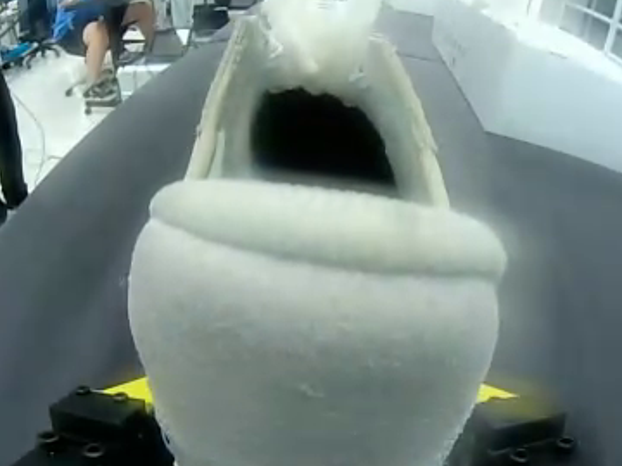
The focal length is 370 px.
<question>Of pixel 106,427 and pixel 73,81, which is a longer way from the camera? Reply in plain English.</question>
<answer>That's pixel 73,81.</answer>
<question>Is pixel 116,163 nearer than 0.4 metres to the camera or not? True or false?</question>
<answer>true</answer>
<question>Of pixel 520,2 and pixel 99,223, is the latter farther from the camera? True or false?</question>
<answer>false</answer>
